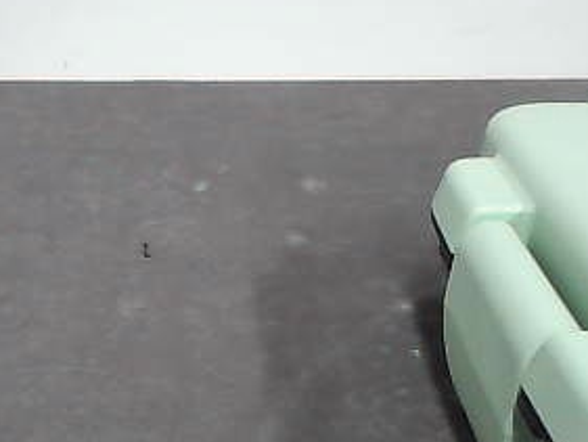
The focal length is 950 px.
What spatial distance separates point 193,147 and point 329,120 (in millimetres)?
102

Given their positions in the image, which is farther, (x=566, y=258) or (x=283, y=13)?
(x=283, y=13)

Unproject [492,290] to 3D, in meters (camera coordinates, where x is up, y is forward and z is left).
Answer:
(-0.022, 0.303, -0.062)

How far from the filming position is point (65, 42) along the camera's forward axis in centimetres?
70.2

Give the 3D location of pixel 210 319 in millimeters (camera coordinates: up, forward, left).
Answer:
(-43, 409, 36)

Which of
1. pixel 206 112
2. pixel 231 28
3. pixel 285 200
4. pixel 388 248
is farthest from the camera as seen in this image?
pixel 231 28

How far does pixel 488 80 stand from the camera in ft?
2.400

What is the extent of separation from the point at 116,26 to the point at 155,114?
0.311 feet

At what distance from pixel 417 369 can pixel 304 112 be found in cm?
30.8

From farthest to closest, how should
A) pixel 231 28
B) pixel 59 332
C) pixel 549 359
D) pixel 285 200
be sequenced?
pixel 231 28
pixel 285 200
pixel 59 332
pixel 549 359

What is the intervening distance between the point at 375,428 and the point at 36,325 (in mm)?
152

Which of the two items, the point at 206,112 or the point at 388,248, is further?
the point at 206,112

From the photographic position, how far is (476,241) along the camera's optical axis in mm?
329

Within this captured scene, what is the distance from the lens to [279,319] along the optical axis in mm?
412

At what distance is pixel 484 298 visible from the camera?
1.010ft

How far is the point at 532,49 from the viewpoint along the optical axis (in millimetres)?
749

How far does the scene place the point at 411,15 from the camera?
2.384 feet

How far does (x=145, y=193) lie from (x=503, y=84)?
1.035 ft

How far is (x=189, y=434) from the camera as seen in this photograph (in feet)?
1.102

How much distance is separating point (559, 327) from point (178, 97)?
0.450 metres

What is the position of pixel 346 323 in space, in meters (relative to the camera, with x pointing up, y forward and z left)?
(-0.044, 0.411, -0.023)

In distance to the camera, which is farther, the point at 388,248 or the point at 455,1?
the point at 455,1

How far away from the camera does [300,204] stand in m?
0.524
